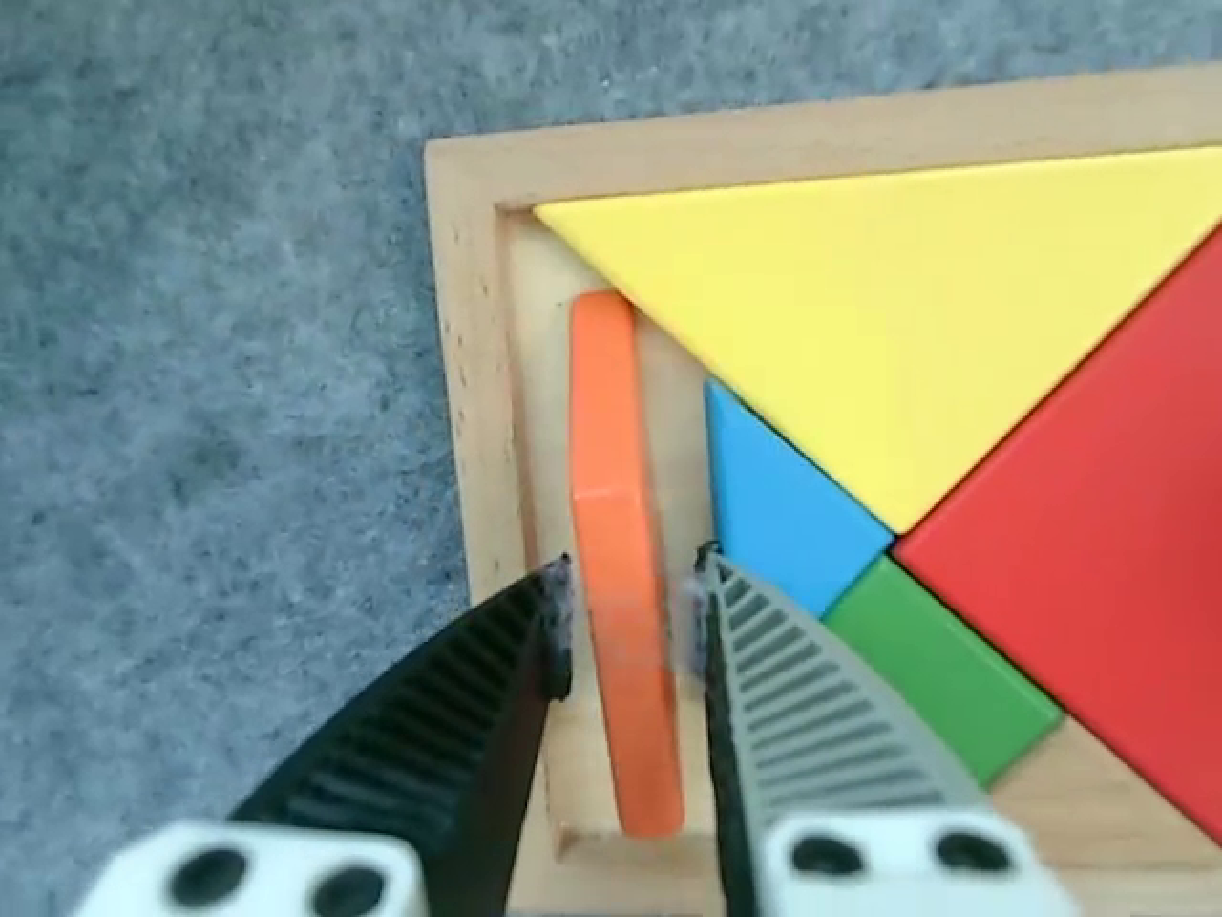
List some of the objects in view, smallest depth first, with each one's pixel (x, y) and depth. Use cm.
- yellow triangle block: [894, 329], 11.7 cm
- red triangle block: [1087, 547], 12.0 cm
- blue triangle block: [778, 516], 12.4 cm
- wooden puzzle tray: [508, 279], 12.5 cm
- green wooden block: [988, 711], 12.6 cm

